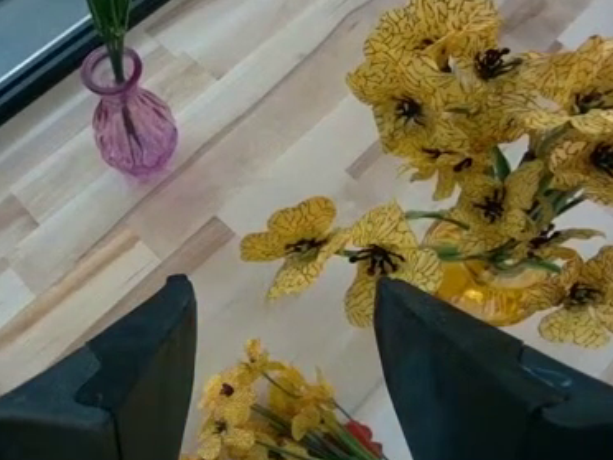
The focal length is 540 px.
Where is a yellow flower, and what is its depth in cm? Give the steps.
Pixel: (297, 239)
Opposite edges: (275, 213), (319, 276)
Apparent span = sqrt((319 - 275)^2 + (276 - 213)^2) = 77 px
Physical span: about 2.0 cm
Depth = focal length * physical span / apparent span = 540 * 2.0 / 77 = 14.0 cm
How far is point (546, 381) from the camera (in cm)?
6.4
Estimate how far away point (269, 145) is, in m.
0.426
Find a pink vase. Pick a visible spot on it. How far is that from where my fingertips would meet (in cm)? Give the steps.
Where the fingertips would meet: pixel (288, 300), depth: about 11.0 cm
Pink vase: pixel (137, 136), depth: about 36.6 cm
Forward = object depth - fingertip depth = 36.6 - 11.0 = 25.6 cm
Right of the fingertips: about -7.9 cm
Down from the fingertips: about -6.7 cm
Distance = sqrt(forward^2 + right^2 + down^2) = sqrt(25.6^2 + (-7.9)^2 + (-6.7)^2) = 27.6 cm
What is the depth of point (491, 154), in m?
0.149
